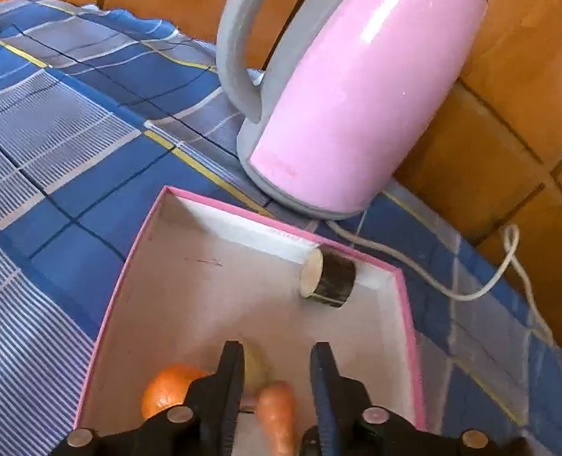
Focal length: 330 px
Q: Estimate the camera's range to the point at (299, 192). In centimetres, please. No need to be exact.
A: That's 27 cm.
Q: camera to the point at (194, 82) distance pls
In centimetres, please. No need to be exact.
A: 36 cm from the camera.
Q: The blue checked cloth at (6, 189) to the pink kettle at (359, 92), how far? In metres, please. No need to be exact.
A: Roughly 0.26 m in a straight line.
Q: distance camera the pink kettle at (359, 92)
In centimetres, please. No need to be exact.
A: Maybe 21 cm.
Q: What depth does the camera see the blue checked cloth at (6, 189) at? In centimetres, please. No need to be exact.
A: 18 cm, roughly.
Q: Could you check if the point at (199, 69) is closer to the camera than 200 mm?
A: no
